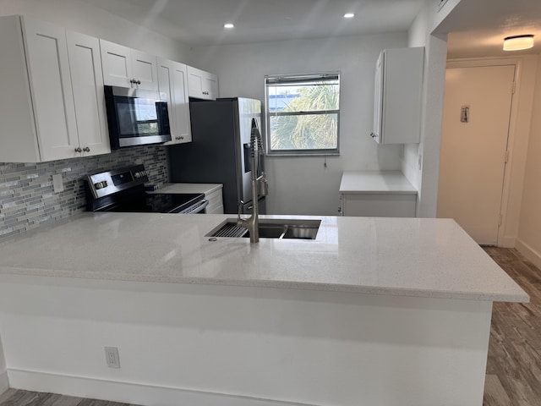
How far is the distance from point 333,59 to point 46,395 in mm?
4078

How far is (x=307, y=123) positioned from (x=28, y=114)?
3211 millimetres

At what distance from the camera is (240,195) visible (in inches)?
157

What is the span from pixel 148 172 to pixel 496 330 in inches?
127

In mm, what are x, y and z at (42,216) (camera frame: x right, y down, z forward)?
(-1457, 89, 2477)

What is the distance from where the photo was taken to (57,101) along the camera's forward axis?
222 cm

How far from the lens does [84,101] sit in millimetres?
2428

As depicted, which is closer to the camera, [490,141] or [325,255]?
[325,255]

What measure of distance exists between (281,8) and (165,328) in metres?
2.61

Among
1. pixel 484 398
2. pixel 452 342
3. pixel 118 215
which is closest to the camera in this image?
pixel 452 342

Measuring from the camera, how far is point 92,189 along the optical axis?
9.20 ft

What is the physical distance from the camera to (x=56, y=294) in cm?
205

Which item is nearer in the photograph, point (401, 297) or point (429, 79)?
point (401, 297)

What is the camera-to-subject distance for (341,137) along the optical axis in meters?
4.61

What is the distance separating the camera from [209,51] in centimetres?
473

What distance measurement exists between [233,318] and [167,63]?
250cm

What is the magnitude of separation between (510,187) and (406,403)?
3538mm

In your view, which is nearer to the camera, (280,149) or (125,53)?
(125,53)

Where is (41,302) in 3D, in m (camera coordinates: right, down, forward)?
(-1.22, 0.53, 2.07)

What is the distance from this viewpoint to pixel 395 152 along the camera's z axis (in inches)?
178

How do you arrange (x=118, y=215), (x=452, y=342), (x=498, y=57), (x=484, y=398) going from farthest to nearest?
(x=498, y=57) > (x=118, y=215) > (x=484, y=398) > (x=452, y=342)

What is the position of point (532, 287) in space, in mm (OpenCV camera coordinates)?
(2346, 754, 3473)

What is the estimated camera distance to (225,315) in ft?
6.12
